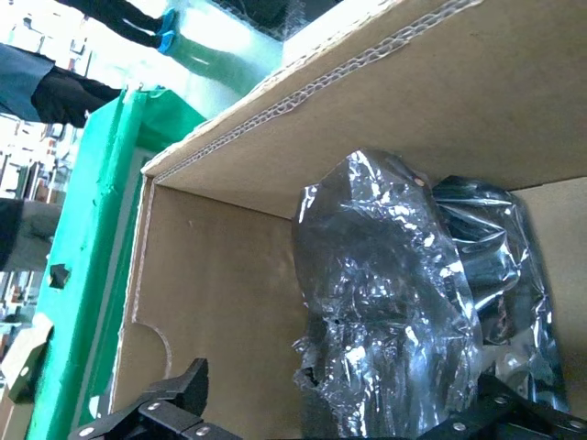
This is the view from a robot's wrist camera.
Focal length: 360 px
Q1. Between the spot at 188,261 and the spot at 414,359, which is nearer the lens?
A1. Should be the spot at 414,359.

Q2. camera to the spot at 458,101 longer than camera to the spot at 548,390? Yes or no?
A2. No.

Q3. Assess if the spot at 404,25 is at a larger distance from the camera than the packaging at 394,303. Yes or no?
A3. No.

